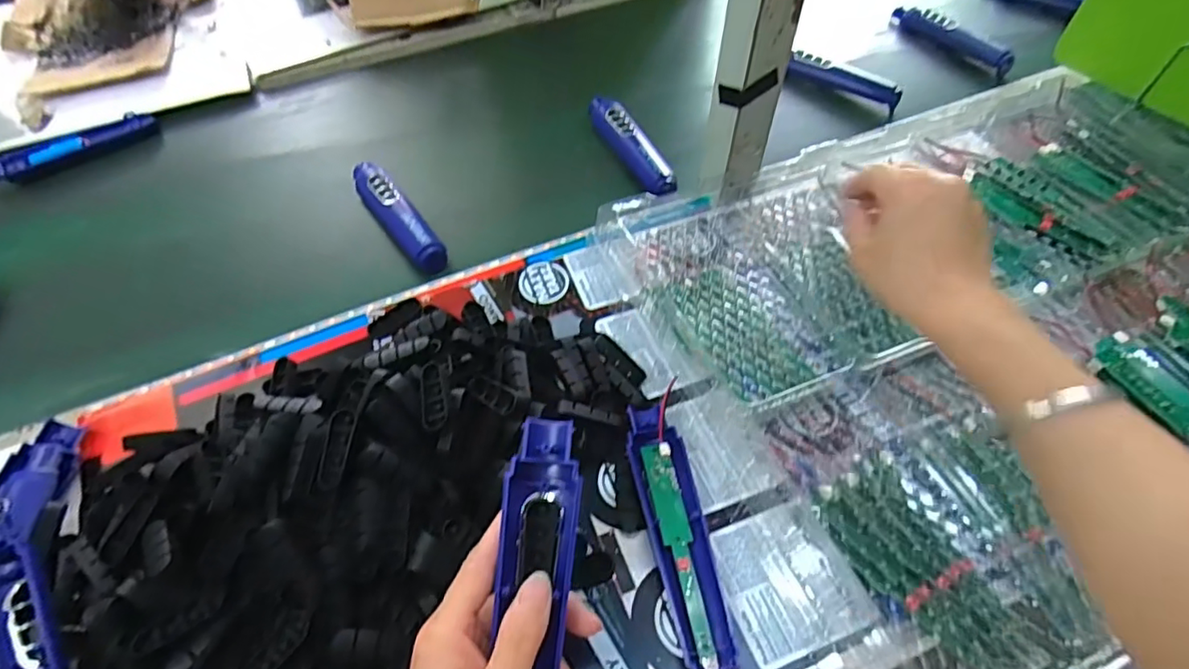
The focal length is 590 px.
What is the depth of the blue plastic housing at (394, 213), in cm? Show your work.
Opposite edges: (356, 164), (441, 272)
True size ≈ 13.6 cm
Size in pixels = √((441 − 356)² + (272 − 164)²) = 137 px
Depth = focal length × true size ÷ size in pixels = 590 × 13.6 ÷ 137 = 58.6 cm
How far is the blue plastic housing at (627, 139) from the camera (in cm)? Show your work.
Opposite edges: (594, 98), (670, 193)
True size ≈ 13.2 cm
Size in pixels = √((670 − 594)² + (193 − 98)²) = 122 px
Depth = focal length × true size ÷ size in pixels = 590 × 13.2 ÷ 122 = 63.8 cm
